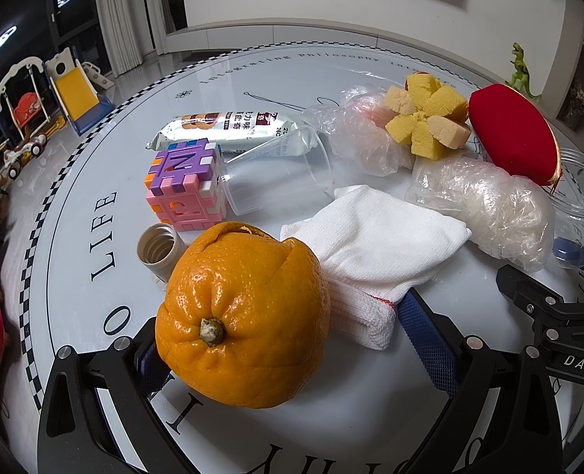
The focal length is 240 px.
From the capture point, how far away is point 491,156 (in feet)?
0.37

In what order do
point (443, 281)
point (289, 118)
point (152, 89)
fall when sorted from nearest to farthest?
point (443, 281) → point (289, 118) → point (152, 89)

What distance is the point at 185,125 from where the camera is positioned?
0.17 m

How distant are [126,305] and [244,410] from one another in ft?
0.29

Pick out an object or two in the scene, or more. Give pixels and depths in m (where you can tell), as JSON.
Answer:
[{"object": "folded white cloth", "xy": [381, 251], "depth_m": 0.108}, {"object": "puzzle cube", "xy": [185, 185], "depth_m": 0.111}, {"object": "snack wrapper", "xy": [236, 128], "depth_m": 0.164}, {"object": "red pouch", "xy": [510, 138]}, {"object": "yellow sponge", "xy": [431, 121], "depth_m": 0.114}, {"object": "crumpled bag", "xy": [365, 138], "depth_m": 0.136}]

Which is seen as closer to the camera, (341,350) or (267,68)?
(341,350)

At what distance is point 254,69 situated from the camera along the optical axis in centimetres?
30.7

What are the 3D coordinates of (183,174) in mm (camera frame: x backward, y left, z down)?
(-113, 56, -32)

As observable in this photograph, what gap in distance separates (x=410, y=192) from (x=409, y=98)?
0.201 ft

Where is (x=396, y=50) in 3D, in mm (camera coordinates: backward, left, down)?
(-842, -503, -916)

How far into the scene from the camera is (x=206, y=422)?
3.28 inches

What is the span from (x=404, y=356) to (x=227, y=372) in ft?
0.28

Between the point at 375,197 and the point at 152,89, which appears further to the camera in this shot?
the point at 152,89

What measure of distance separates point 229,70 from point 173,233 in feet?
1.09

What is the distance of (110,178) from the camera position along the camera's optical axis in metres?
0.18

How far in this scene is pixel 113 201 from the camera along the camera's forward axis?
161 millimetres

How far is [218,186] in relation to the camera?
0.416ft

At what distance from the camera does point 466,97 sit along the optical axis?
28.5cm
